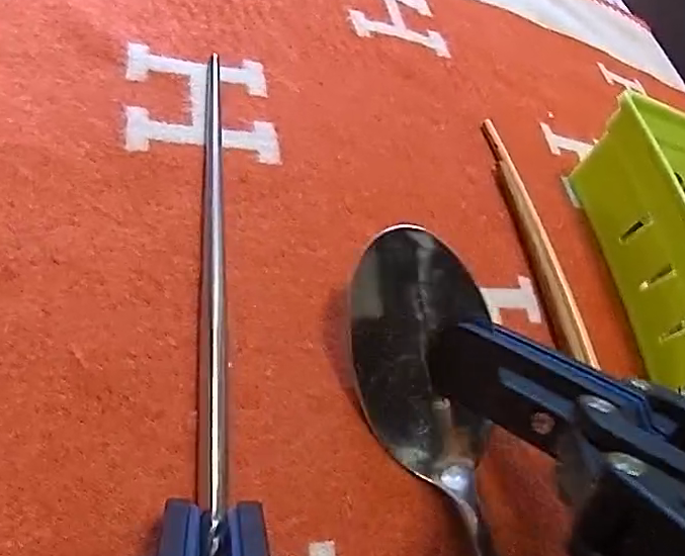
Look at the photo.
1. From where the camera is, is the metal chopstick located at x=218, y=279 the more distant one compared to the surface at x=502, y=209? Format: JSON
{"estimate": false}
